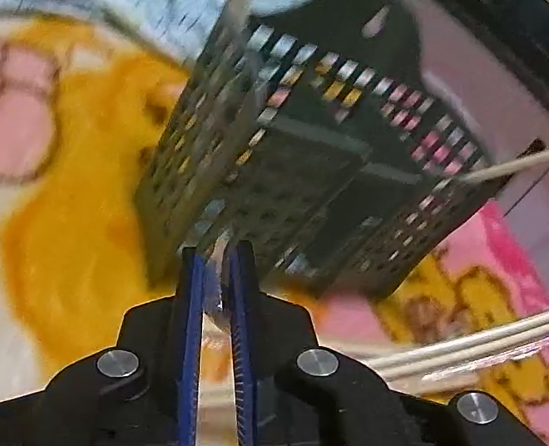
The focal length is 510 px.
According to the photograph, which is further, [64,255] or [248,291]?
[64,255]

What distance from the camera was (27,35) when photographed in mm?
322

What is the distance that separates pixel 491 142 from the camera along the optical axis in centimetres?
67.6

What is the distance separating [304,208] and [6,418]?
7.36 inches

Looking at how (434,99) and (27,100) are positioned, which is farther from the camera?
(434,99)

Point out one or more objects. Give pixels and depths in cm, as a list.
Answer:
- dark green slotted utensil basket [292, 146]: 20.7 cm

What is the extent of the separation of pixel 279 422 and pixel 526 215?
0.656 metres

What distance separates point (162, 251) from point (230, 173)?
0.060 meters

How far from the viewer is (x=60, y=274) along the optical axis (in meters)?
0.222

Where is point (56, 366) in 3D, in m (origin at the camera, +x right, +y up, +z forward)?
(-0.087, -0.062, 0.192)

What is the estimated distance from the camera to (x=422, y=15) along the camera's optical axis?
0.760m

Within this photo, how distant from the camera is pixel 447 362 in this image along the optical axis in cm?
19.7

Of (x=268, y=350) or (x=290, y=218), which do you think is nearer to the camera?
(x=268, y=350)

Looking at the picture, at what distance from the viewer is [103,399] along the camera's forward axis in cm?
7.2

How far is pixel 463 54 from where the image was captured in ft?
2.319

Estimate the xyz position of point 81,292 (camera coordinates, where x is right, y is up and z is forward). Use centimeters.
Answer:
(-8.7, -3.4, 22.2)

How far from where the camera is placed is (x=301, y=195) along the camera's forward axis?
9.23 inches

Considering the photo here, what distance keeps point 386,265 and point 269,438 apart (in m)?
0.250
